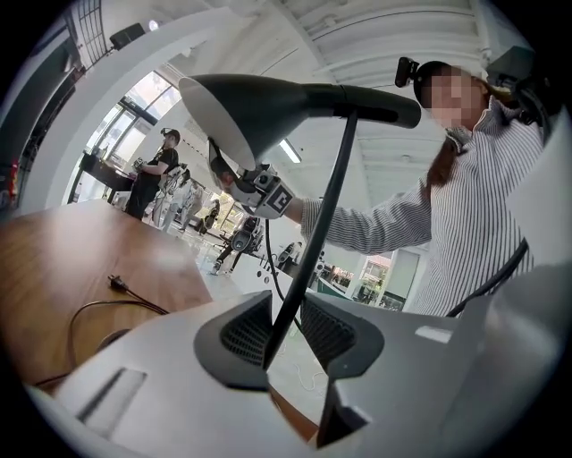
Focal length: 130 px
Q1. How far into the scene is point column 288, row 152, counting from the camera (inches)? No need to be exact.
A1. 90 in

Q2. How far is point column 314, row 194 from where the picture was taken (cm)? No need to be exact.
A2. 415 cm

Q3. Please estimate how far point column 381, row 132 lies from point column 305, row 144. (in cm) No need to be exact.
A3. 138 cm

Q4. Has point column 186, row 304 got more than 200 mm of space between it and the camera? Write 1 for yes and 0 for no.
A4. 1

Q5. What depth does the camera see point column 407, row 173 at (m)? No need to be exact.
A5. 1.73 m

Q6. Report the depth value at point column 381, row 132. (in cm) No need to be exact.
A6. 140 cm

